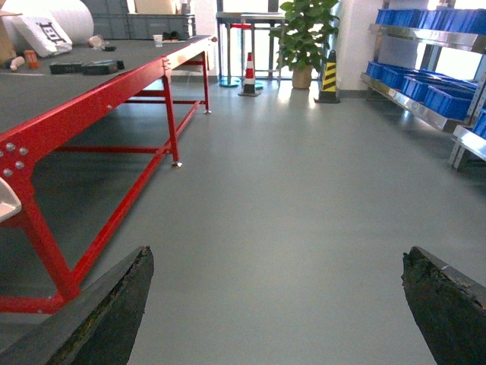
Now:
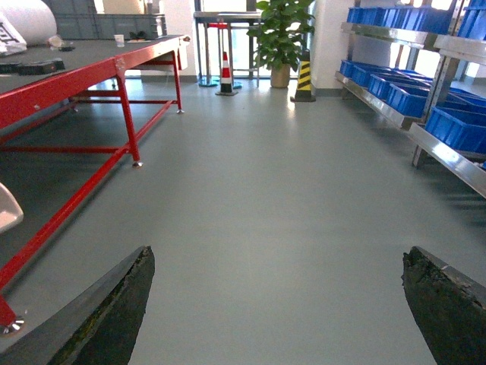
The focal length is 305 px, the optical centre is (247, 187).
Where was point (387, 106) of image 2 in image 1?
[425, 108]
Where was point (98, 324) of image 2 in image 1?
on the gripper
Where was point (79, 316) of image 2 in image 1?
on the gripper
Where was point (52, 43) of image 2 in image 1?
[92, 43]
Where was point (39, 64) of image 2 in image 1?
[102, 64]
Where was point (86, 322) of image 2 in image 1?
on the gripper
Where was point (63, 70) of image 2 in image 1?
[124, 70]
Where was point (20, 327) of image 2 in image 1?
hidden
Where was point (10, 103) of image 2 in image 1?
[90, 103]
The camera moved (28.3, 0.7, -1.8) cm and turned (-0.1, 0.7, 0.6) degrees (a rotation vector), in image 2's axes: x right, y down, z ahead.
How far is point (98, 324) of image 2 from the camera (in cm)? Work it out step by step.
Match in image 1: it moves with the camera, so can't triangulate
Estimated depth ≈ 6.9 cm
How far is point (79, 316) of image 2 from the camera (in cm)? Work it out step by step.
Match in image 1: it moves with the camera, so can't triangulate
Estimated depth ≈ 6.8 cm
